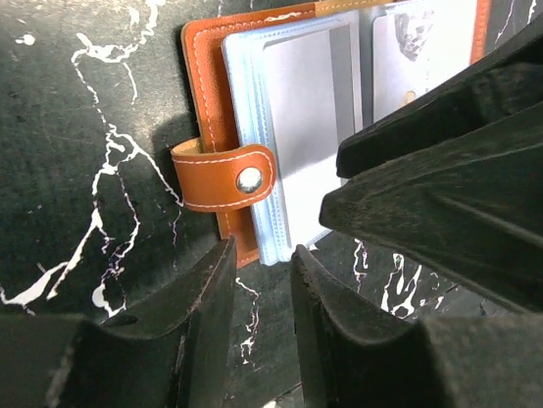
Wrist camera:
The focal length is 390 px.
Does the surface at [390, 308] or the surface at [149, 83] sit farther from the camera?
the surface at [390, 308]

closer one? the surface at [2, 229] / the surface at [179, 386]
the surface at [179, 386]

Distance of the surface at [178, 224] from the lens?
15.6 cm

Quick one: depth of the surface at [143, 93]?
13.1 cm

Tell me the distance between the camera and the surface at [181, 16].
12.9 cm

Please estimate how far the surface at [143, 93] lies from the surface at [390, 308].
22.3 cm

